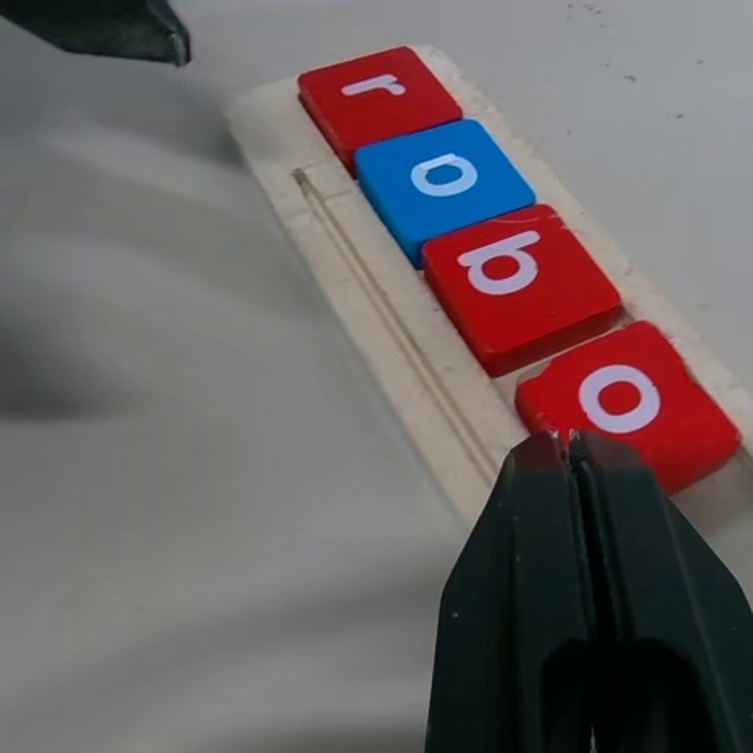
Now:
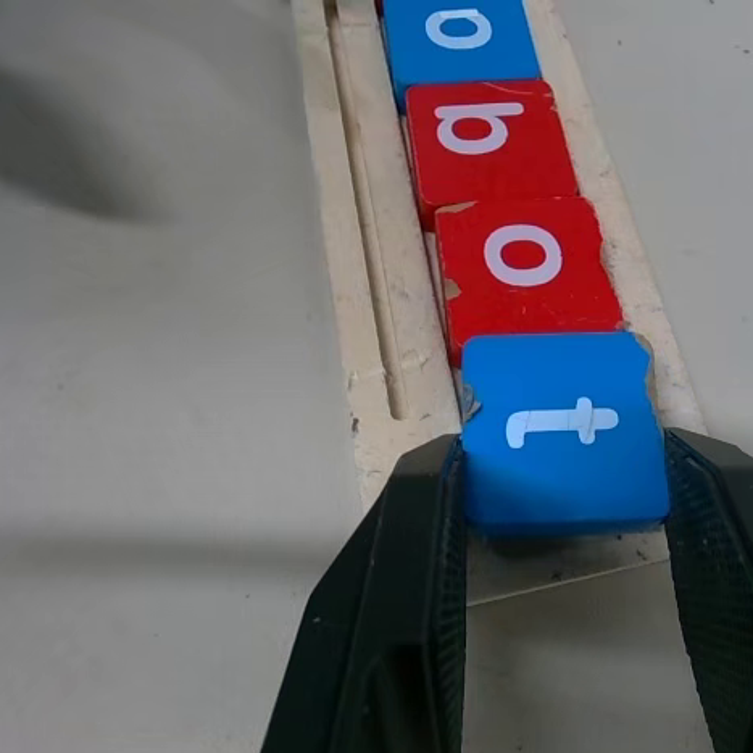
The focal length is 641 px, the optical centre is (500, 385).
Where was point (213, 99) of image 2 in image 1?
[189, 284]
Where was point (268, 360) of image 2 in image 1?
[319, 538]
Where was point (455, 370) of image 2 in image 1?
moved
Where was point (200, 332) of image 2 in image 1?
[240, 527]
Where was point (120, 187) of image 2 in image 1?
[114, 395]
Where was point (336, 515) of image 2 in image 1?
hidden
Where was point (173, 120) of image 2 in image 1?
[153, 314]
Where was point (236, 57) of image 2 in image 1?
[201, 238]
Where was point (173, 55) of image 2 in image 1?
[136, 250]
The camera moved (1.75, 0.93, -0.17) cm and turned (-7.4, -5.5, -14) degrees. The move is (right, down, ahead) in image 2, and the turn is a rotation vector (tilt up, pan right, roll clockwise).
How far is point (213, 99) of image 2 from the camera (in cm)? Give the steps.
In image 1: (189, 284)
Lens distortion: small
Without the rotation = (189, 284) rotated by (7.4, 5.5, 14) degrees = (295, 138)
Disparity in x = 295 - 213 = 82 px
Pixels from centre = 295 - 500 = -205 px
Depth = (focal length · move right - pixels from centre · move ahead) / disparity = (641 · 1.75 - (-205) · (-0.17)) / 82 = (1121.75 - 34.85) / 82 = 1086.9 / 82 = 13.3 cm
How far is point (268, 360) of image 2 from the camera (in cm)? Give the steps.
In image 1: (319, 538)
Lens distortion: small
Without the rotation = (319, 538) rotated by (7.4, 5.5, 14) degrees = (366, 412)
Disparity in x = 366 - 268 = 98 px
Pixels from centre = 366 - 500 = -134 px
Depth = (focal length · move right - pixels from centre · move ahead) / disparity = (641 · 1.75 - (-134) · (-0.17)) / 98 = (1121.75 - 22.78) / 98 = 1098.97 / 98 = 11.2 cm
